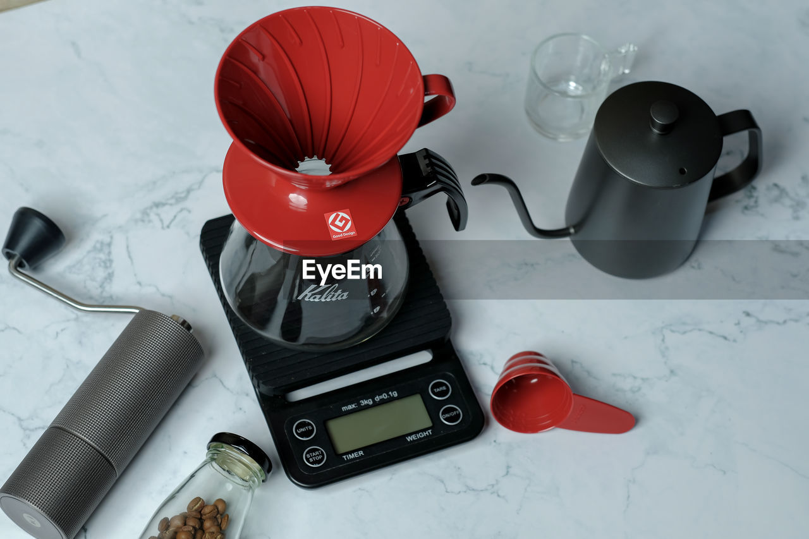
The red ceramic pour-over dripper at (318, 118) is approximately 13.1 centimetres in width.
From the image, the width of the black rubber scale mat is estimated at 13.7 centimetres.
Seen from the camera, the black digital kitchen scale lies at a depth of 71.5 centimetres.
